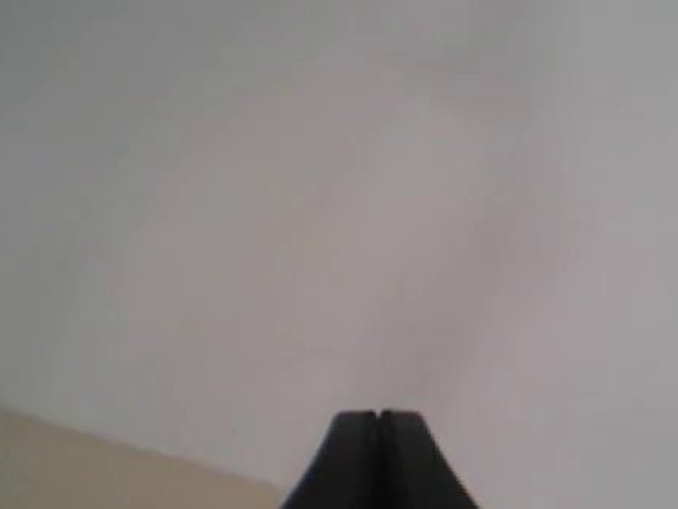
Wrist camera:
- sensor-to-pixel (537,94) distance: 707mm
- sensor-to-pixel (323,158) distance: 672mm
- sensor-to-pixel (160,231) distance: 655mm
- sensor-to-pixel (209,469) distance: 720mm
